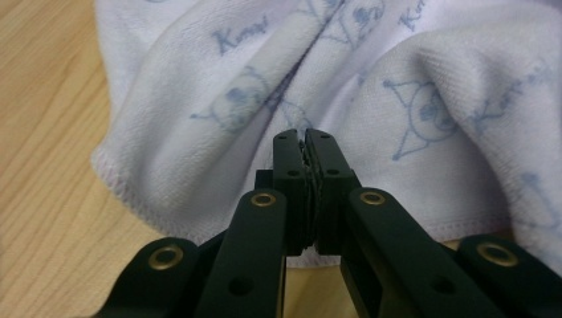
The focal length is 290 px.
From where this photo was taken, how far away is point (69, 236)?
0.112m
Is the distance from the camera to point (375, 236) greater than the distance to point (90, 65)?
no
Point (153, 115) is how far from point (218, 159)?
0.029m
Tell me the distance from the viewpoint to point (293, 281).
0.105m
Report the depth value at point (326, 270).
0.105m
